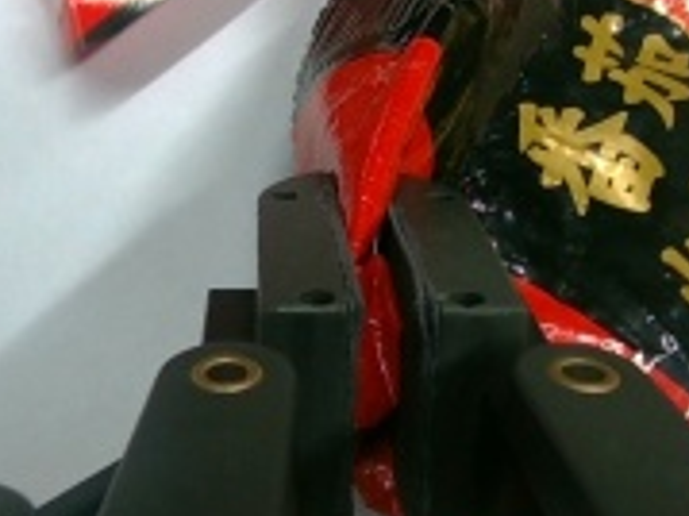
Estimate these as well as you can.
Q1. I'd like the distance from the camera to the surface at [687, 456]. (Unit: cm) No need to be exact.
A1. 7 centimetres

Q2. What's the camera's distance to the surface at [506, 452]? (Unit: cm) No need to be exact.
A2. 8 centimetres

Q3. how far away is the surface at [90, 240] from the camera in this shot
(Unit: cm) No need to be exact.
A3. 12 centimetres

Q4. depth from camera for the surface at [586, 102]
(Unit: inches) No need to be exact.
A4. 5 inches

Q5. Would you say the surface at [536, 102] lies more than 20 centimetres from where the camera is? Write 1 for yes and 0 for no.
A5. 0

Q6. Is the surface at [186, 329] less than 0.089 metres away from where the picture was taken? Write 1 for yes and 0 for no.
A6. 0

